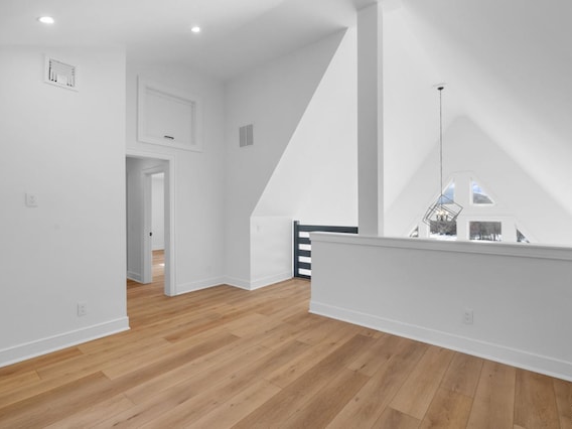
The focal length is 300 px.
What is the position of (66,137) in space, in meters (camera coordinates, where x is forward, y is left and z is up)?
(2.87, 2.11, 0.74)

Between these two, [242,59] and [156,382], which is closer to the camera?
[156,382]

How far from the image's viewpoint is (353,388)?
213cm

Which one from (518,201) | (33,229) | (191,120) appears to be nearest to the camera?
(33,229)

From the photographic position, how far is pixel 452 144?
7467mm

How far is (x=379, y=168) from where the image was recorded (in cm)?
331

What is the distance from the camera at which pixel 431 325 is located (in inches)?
112

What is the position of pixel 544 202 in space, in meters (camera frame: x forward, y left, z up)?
(6.38, -5.59, 0.25)

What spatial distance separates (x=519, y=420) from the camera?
178 centimetres

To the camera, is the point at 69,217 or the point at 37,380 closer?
the point at 37,380

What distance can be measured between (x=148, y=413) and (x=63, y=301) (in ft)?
5.42

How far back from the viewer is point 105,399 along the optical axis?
2.04 meters

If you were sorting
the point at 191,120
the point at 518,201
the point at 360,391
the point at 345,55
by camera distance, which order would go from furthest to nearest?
1. the point at 518,201
2. the point at 191,120
3. the point at 345,55
4. the point at 360,391

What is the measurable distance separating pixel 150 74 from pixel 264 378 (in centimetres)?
408

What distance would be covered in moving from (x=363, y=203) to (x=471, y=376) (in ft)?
6.11

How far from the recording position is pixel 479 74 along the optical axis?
3.32 meters

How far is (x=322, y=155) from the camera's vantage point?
5.09m

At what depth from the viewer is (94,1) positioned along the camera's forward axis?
236 cm

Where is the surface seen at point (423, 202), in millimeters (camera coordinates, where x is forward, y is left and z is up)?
(8037, -3738, 315)

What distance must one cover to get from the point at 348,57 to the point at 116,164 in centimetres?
324

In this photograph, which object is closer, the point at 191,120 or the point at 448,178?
the point at 191,120

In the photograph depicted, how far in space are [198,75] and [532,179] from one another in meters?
7.20

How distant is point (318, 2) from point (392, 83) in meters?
2.12
